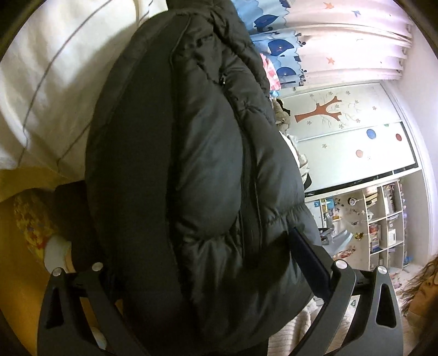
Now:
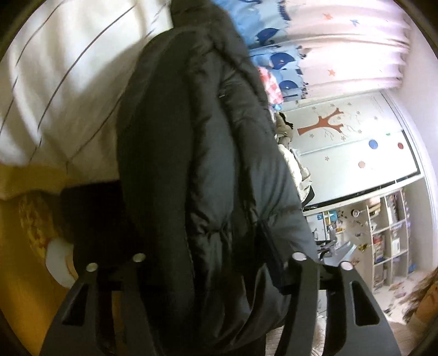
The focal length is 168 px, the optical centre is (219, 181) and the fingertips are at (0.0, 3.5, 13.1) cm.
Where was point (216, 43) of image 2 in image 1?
[217, 27]
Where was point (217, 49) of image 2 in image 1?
[218, 34]
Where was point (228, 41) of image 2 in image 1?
[230, 25]
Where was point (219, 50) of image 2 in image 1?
[220, 35]
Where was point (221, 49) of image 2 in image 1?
[222, 34]
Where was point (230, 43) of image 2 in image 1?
[232, 28]
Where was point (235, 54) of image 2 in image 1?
[238, 39]
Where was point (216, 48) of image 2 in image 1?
[216, 32]
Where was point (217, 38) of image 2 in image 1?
[219, 22]
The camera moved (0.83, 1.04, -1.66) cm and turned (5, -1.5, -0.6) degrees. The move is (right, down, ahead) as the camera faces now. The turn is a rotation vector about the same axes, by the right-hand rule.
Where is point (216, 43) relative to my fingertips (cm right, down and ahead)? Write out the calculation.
Same point in image 1: (217, 27)
Lens distortion: too large to triangulate
Depth by eye ≈ 14.8 cm
Right of the camera ≈ -0.4 cm
Down from the camera ≈ -16.3 cm
Offset = (right, down, depth) - fingertips = (-0.4, -16.3, 14.8) - (0.0, 3.5, 13.1) = (-0.4, -19.8, 1.7) cm
If I closed now, would that point be between the fingertips? no
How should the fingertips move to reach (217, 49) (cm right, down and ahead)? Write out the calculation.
Same point in image 1: (218, 34)
Lens distortion: too large to triangulate
Depth by eye ≈ 15.5 cm
Right of the camera ≈ -0.3 cm
Down from the camera ≈ -15.7 cm
Offset = (right, down, depth) - fingertips = (-0.3, -15.7, 15.5) - (0.0, 3.5, 13.1) = (-0.3, -19.2, 2.4) cm
If I closed now, would that point be between the fingertips? no
